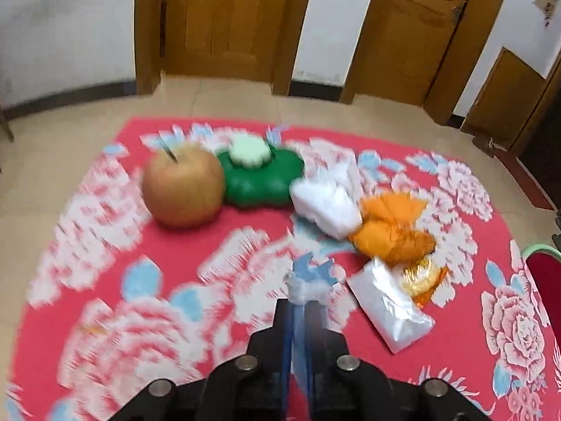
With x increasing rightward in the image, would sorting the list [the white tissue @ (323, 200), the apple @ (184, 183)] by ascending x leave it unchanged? No
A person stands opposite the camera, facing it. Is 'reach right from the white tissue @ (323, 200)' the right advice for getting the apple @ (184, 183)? Yes
